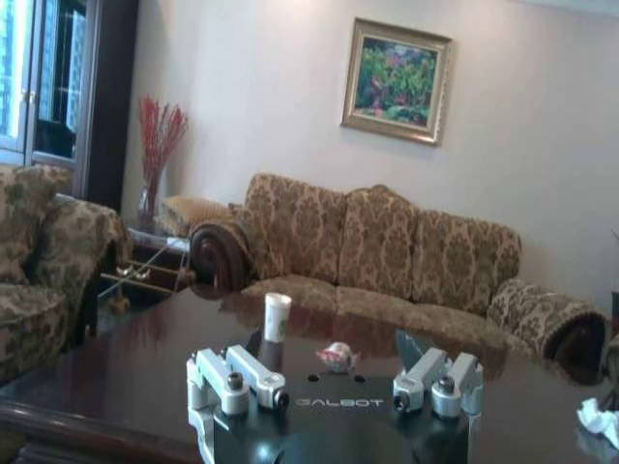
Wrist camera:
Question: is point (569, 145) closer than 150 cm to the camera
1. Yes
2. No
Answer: 2

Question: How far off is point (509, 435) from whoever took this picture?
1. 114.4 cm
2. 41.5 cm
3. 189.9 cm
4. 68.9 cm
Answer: 4

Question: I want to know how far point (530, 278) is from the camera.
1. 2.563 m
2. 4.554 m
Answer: 1

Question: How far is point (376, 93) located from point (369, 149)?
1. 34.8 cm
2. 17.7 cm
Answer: 1

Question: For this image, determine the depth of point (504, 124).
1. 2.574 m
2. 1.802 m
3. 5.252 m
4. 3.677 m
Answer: 1

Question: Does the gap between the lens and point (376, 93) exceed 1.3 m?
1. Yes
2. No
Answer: 1

